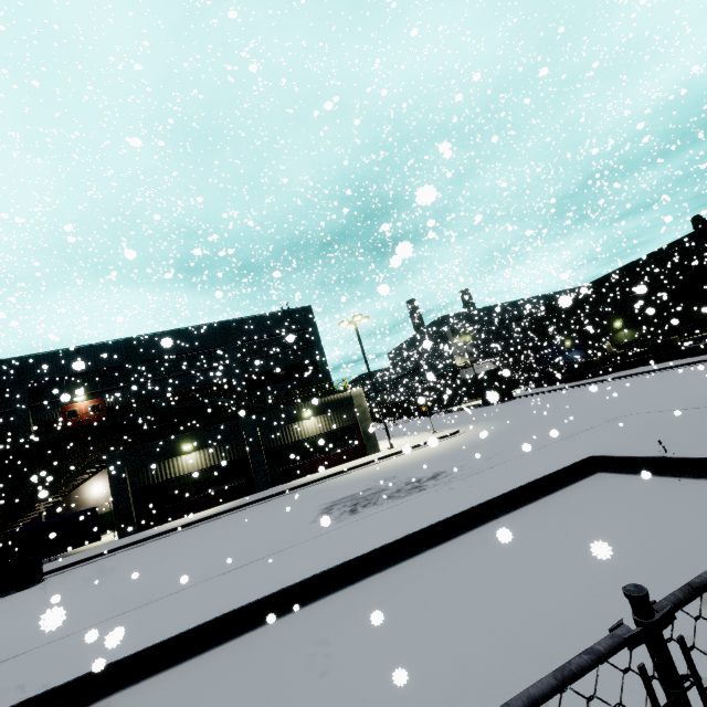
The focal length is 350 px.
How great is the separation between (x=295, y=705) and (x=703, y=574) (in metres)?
5.37

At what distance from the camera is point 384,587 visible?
686 cm

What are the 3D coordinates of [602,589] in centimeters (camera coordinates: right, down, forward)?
(353, 334, 500)

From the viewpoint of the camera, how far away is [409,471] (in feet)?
54.6

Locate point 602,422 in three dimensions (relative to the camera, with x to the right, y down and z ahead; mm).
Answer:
(9458, 2621, 13422)

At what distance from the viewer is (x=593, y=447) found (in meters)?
10.5

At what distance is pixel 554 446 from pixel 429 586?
783cm

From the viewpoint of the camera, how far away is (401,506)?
1026 cm

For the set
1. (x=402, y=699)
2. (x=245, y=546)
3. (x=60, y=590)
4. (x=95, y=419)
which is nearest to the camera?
(x=402, y=699)

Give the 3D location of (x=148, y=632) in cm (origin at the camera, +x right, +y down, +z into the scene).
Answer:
(-396, 538, 682)

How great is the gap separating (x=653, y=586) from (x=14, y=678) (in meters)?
10.8

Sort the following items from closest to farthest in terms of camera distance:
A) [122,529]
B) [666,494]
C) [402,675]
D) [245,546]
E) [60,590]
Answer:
1. [402,675]
2. [666,494]
3. [245,546]
4. [60,590]
5. [122,529]

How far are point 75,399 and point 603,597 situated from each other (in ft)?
51.9

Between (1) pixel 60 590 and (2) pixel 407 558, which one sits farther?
(1) pixel 60 590

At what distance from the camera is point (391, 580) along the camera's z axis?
7051mm

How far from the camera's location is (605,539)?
6.25 metres

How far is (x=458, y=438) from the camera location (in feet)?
74.7

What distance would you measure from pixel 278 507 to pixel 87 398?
72.1 ft

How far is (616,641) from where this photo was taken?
103 cm

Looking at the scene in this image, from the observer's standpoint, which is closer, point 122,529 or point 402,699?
point 402,699

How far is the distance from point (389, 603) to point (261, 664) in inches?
88.4

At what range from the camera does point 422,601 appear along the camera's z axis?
19.7ft
